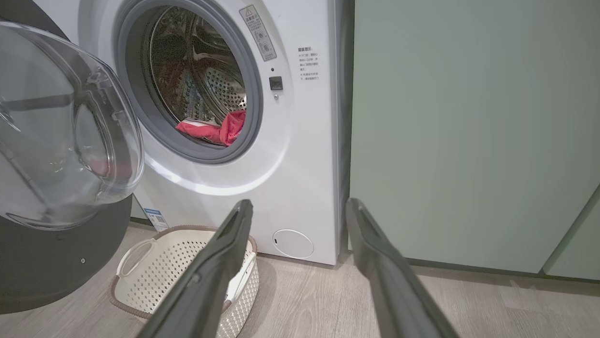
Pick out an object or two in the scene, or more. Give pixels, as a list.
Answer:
- shiny metal drum (216, 87)

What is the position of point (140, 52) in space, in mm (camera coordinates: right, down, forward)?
(-355, -260, 533)

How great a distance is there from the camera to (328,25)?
0.360 meters

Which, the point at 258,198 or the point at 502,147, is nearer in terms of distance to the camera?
the point at 502,147

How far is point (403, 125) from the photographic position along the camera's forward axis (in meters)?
0.413

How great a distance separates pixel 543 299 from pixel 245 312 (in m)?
0.719

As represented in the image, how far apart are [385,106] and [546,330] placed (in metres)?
0.613

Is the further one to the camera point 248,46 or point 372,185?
point 372,185

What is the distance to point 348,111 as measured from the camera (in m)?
0.442

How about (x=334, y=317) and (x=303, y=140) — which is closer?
(x=303, y=140)

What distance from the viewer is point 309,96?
416 millimetres

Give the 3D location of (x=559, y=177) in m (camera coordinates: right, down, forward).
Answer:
(0.447, 0.013, 0.388)

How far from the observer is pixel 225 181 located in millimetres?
598

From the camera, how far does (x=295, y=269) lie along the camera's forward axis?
667 millimetres

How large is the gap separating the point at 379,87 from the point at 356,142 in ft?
0.335

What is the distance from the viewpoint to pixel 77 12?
0.467m

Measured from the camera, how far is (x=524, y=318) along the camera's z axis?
0.492 meters

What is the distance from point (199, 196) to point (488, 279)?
798mm
